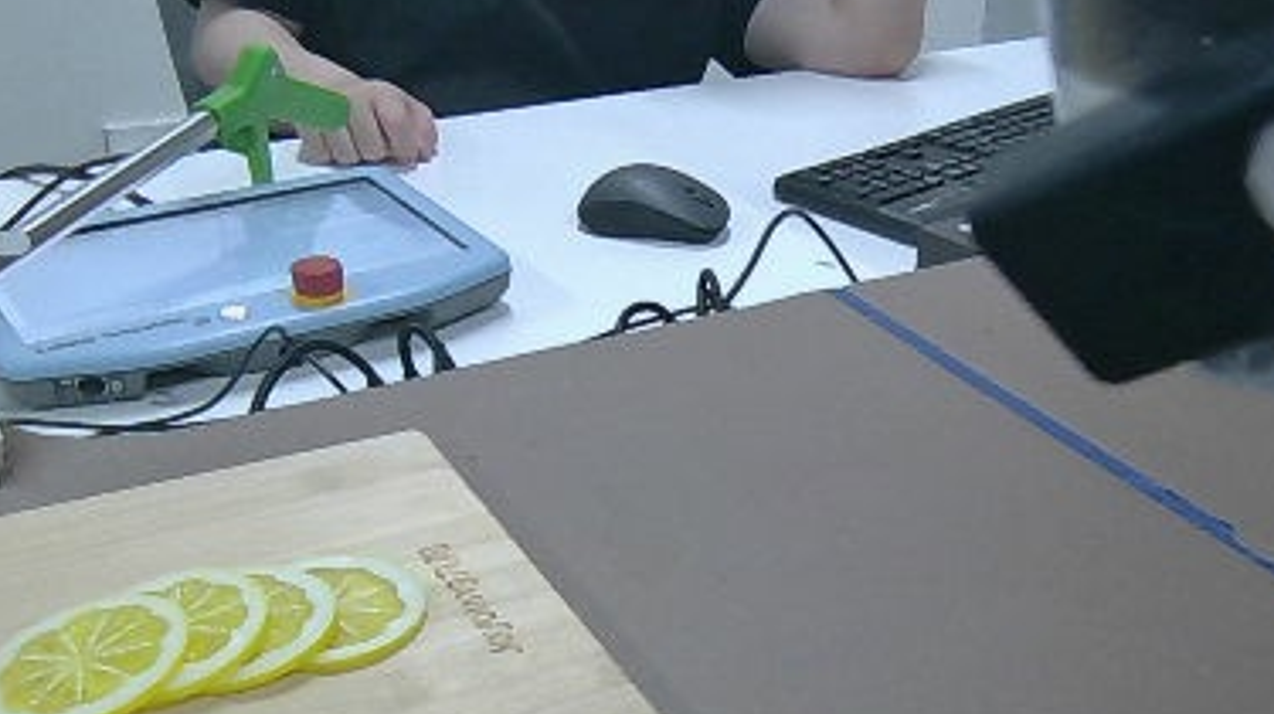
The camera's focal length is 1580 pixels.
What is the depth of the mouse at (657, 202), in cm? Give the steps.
True span ≈ 10.1 cm
Edge pixels: (582, 197), (728, 208)
Span in pixels = √((728 − 582)² + (208 − 197)²) = 146 px
Depth = focal length × true span / span in pixels = 1580 × 10.1 / 146 = 109.3 cm
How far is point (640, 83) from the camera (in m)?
1.507
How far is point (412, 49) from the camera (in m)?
1.413
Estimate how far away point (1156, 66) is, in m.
0.117
